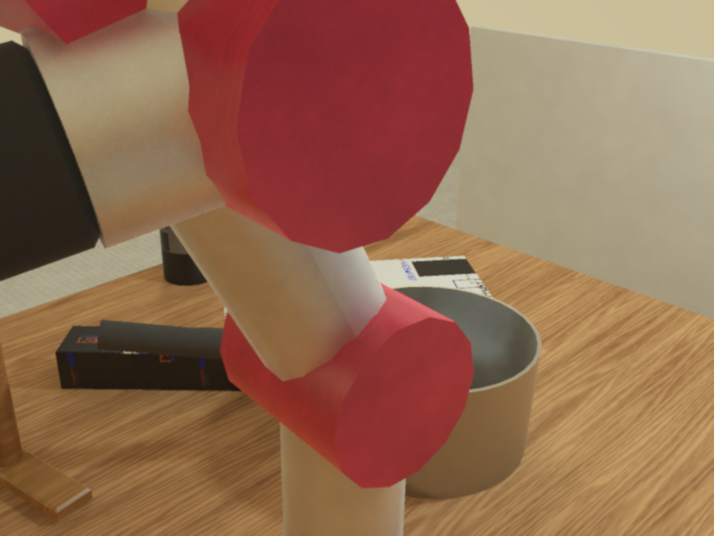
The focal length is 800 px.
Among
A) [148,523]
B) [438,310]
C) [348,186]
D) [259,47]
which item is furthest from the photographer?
[438,310]

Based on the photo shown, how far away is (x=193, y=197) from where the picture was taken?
237 mm

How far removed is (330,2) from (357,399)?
0.19 metres

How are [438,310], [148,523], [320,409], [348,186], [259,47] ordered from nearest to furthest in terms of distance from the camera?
[259,47] → [348,186] → [320,409] → [148,523] → [438,310]

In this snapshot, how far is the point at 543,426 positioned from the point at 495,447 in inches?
4.14

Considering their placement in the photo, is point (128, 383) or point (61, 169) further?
point (128, 383)

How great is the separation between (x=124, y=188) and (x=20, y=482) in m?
0.44

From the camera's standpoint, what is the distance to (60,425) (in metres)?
0.67

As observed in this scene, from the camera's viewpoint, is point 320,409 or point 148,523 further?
point 148,523

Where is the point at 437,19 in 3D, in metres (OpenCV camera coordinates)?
(0.024, -0.074, 0.237)

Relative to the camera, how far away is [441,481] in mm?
586

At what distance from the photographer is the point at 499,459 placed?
1.959ft

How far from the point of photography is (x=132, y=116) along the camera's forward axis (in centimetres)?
21.6

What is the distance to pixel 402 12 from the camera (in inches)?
8.94

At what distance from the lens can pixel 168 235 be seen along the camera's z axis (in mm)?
886

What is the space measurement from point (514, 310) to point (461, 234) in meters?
0.40

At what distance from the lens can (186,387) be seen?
2.347ft

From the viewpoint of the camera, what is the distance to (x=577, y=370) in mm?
759

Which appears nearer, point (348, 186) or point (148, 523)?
point (348, 186)

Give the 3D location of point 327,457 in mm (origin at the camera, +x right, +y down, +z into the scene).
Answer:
(-13, 87, 364)

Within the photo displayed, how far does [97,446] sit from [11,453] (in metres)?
0.07

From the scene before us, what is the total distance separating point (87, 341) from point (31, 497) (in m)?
0.17

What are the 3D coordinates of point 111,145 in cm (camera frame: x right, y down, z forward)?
(-6.6, -3.3, 21.5)
